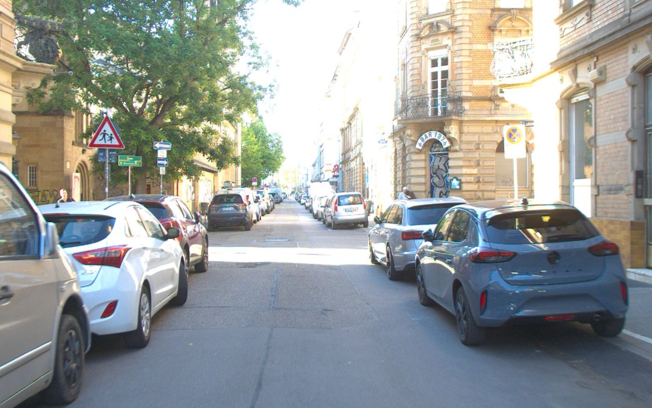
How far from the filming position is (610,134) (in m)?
12.4

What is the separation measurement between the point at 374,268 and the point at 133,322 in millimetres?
8471

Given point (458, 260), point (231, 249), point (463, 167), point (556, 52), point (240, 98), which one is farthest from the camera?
point (240, 98)

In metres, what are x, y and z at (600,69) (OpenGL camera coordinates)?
(5.05, 2.36, -12.56)

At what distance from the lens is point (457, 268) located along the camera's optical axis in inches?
294

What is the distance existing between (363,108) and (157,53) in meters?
29.6

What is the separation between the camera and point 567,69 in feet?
46.5

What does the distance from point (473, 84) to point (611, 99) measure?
17571 millimetres

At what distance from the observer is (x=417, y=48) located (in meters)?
31.1

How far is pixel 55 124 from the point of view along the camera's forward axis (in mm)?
32716

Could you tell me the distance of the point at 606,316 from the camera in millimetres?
6892

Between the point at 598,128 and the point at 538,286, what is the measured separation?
7.15 meters

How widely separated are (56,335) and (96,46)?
21022mm

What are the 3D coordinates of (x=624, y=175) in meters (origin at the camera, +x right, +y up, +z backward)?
(5.23, 0.48, -12.01)

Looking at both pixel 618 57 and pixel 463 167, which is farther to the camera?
pixel 463 167

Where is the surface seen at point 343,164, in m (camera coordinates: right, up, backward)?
(1.88, 3.96, -72.13)

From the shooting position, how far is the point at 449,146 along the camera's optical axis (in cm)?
3022

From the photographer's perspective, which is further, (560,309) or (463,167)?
(463,167)

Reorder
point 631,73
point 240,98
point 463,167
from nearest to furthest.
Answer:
1. point 631,73
2. point 463,167
3. point 240,98

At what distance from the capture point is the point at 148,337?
22.4 feet

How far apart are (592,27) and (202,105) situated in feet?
67.8

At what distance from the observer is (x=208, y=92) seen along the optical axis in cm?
2999

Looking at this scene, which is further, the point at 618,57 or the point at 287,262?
the point at 287,262
